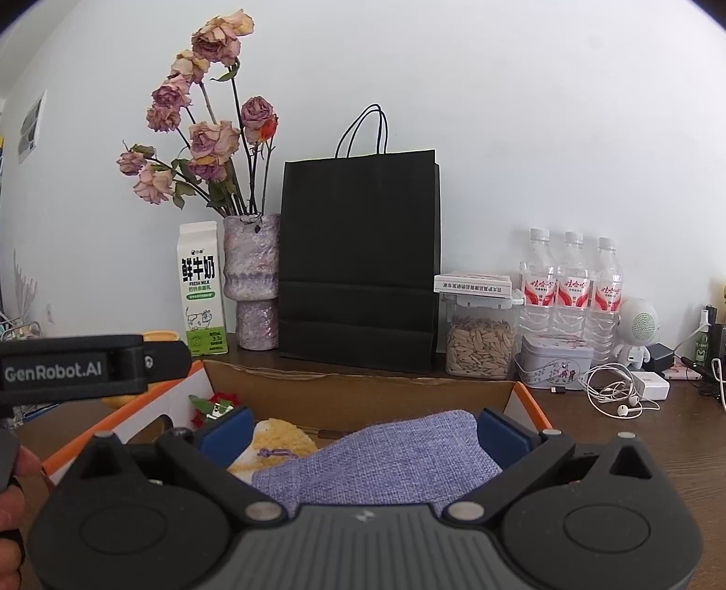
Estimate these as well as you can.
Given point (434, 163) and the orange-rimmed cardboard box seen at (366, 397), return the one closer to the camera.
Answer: The orange-rimmed cardboard box seen at (366, 397)
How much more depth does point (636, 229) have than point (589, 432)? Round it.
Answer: 0.16 m
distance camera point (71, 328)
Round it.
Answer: 1.02 m
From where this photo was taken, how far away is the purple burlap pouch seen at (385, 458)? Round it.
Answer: 0.17 m
